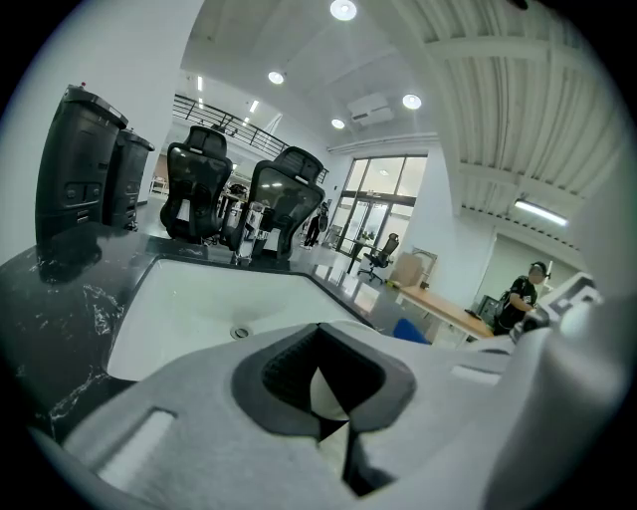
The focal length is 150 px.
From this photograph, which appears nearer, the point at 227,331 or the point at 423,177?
the point at 227,331

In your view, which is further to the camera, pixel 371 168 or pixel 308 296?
pixel 371 168

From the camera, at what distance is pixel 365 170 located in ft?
18.08

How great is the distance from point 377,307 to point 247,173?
5770 millimetres

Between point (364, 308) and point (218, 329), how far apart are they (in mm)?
403

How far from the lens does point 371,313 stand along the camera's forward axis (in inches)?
15.41

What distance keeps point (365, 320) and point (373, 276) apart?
3.62 m

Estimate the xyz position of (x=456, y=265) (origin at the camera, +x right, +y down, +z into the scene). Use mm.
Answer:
(3401, 320, 2926)

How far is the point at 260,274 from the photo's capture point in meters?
0.41

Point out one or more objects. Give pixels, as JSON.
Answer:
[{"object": "mug", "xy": [326, 392]}]

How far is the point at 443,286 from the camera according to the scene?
3072 mm

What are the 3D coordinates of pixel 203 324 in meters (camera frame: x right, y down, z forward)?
(-0.282, 0.177, 0.297)

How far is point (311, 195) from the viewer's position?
95.2 centimetres

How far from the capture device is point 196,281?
0.28 metres

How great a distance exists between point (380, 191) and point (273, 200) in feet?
17.04

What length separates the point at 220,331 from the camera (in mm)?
318

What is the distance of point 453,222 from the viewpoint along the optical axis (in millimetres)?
3065

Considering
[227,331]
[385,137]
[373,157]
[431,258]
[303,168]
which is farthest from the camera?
[373,157]
